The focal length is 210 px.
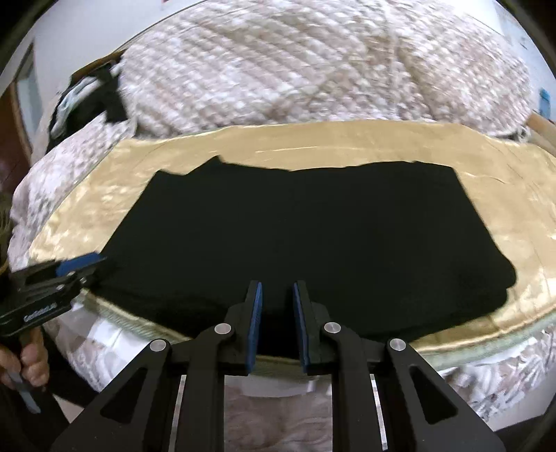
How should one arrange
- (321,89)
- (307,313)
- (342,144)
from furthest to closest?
(321,89)
(342,144)
(307,313)

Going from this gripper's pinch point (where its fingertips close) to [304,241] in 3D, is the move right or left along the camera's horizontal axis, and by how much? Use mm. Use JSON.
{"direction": "right", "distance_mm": 20}

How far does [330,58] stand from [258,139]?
269 millimetres

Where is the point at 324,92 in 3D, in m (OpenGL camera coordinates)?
(0.115, 0.344, -0.429)

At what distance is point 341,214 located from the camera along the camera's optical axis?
16.9 cm

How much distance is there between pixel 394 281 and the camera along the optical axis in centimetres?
11.9

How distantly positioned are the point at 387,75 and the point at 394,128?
0.177 m

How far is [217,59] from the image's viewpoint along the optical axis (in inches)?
16.65

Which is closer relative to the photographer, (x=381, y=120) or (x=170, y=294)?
(x=170, y=294)

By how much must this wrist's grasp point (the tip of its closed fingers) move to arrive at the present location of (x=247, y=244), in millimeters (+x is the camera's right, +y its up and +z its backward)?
(-24, 28, -37)

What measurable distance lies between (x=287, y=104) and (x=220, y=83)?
196 mm

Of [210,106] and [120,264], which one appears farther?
[210,106]

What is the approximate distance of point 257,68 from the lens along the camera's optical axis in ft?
1.392

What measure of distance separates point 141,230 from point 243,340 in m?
0.195

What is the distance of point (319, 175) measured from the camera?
0.709 ft

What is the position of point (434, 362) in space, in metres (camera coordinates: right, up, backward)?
(0.094, -0.077, -0.084)

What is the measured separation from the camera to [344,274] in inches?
5.19

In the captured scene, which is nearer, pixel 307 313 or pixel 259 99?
pixel 307 313

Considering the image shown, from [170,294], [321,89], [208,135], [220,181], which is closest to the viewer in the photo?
[170,294]

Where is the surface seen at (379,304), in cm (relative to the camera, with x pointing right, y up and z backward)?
(6.1, -4.2, -11.2)

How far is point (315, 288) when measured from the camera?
0.423ft

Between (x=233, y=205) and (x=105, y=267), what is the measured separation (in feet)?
0.515

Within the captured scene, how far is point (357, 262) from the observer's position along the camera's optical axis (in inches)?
5.36

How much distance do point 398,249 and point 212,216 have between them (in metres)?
0.161

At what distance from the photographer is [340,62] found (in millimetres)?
360

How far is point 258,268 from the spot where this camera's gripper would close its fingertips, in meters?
0.027

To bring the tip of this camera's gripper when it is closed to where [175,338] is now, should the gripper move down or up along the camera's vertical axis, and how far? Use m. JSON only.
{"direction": "down", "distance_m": 0.036}
